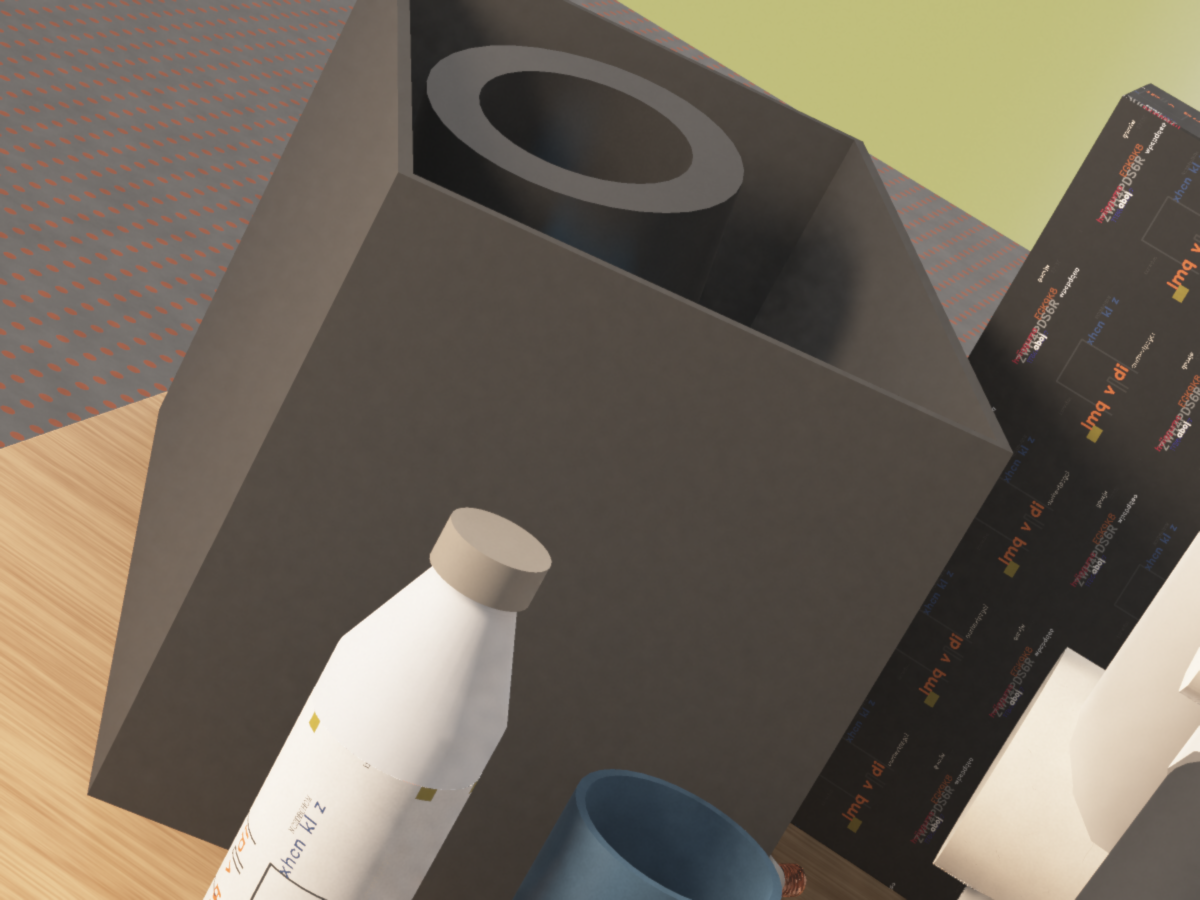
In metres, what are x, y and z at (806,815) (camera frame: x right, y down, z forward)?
(0.078, 0.138, 1.100)

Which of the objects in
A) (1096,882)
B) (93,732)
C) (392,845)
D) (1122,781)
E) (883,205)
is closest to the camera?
(1096,882)

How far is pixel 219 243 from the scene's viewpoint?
3.417 meters

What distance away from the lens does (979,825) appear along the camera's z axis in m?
0.891

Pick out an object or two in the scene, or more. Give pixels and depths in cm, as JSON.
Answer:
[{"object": "bottle", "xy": [393, 729], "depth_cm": 77.4}]

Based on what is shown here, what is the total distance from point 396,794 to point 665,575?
12.7 centimetres

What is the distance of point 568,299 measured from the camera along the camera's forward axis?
830mm

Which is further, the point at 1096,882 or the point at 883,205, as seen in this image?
the point at 883,205

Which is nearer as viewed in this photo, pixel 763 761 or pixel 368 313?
pixel 368 313

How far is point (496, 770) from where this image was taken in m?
0.890

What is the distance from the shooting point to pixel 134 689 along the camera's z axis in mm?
882

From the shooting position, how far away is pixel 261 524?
0.852 m

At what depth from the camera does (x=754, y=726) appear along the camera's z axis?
0.890 m

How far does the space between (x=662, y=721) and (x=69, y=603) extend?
223mm

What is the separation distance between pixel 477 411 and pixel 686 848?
14.4cm

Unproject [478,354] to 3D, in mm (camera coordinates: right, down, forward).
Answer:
(-35, -27, 835)

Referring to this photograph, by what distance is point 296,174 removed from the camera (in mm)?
1045

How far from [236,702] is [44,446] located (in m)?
0.239
